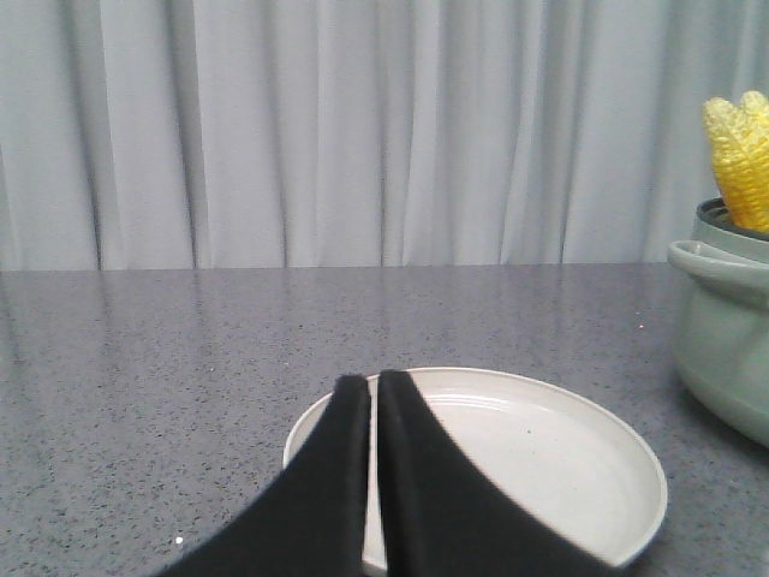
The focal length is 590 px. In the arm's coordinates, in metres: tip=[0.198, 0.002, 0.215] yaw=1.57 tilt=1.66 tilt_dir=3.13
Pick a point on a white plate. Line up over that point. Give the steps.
White plate: at (554, 450)
Spot straight below the gripper: below the picture
Gap right in the picture: about 0.113 m
Gap up in the picture: about 0.199 m
Picture right, in the arm's axes = (cos(yaw), sin(yaw)) = (cos(1.57), sin(1.57)) = (0.001, 1.000)
Picture up, in the arm's axes = (-sin(yaw), cos(yaw)) = (-1.000, 0.001)
Move = gap right * picture right + gap up * picture up = 0.113 * (0.001, 1.000) + 0.199 * (-1.000, 0.001) = (-0.199, 0.113) m
New position = tip + move = (0.198, 0.002) + (-0.199, 0.113) = (-0.001, 0.115) m
Distance to move = sqrt((-0.199)^2 + 0.113^2) = 0.229 m
Lined up before the move (within 0.02 m)? 0.229 >= 0.02, so no
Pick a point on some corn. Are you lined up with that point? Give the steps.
Corn: at (738, 129)
Spot straight below the gripper: below the picture
Gap right in the picture: about 0.221 m
Gap up in the picture: about 0.247 m
Picture right, in the arm's axes = (cos(yaw), sin(yaw)) = (cos(1.57), sin(1.57)) = (0.001, 1.000)
Picture up, in the arm's axes = (-sin(yaw), cos(yaw)) = (-1.000, 0.001)
Move = gap right * picture right + gap up * picture up = 0.221 * (0.001, 1.000) + 0.247 * (-1.000, 0.001) = (-0.247, 0.221) m
New position = tip + move = (0.198, 0.002) + (-0.247, 0.221) = (-0.049, 0.223) m
Distance to move = sqrt((-0.247)^2 + 0.221^2) = 0.331 m
Lined up (within 0.02 m)? 0.331 >= 0.02, so no
